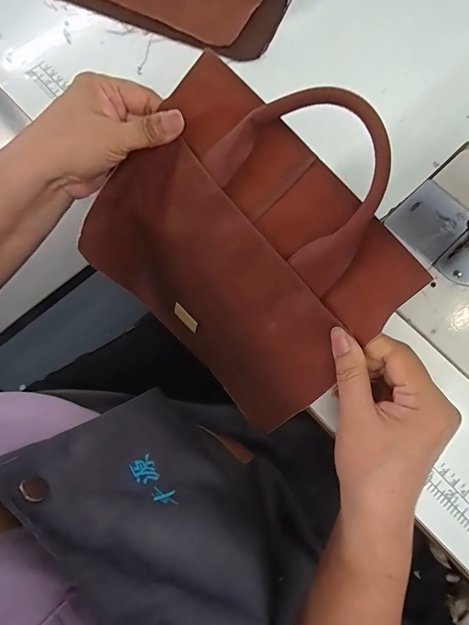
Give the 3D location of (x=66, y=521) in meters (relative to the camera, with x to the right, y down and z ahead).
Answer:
(-0.083, 0.107, 0.201)

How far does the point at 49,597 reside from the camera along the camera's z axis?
0.18 m

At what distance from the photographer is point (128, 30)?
41.0cm

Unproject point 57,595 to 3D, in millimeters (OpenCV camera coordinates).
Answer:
(-79, 130, 180)

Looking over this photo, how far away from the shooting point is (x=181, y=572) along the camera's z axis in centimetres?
20.2

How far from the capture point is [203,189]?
0.30 m

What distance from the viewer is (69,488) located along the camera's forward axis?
0.21m

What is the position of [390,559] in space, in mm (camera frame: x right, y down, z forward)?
(94, 147, 210)

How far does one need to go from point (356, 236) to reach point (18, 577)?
0.26 meters

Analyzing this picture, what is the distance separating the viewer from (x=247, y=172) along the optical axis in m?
0.28

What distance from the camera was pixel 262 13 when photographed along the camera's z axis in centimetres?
39.9

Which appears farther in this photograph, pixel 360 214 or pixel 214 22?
pixel 214 22

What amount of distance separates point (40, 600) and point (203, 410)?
0.709ft

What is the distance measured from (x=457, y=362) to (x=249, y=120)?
243 millimetres

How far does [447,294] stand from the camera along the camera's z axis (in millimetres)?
300

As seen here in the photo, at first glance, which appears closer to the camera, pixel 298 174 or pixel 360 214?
pixel 360 214

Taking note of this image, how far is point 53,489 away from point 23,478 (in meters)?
0.01

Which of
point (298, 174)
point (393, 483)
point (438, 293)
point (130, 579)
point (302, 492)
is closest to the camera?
point (130, 579)

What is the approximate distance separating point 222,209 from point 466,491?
0.28m

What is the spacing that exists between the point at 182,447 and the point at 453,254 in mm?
273

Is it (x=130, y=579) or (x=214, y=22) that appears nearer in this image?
(x=130, y=579)

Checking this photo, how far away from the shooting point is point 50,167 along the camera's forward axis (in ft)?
0.96

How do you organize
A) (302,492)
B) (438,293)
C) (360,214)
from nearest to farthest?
(360,214)
(438,293)
(302,492)
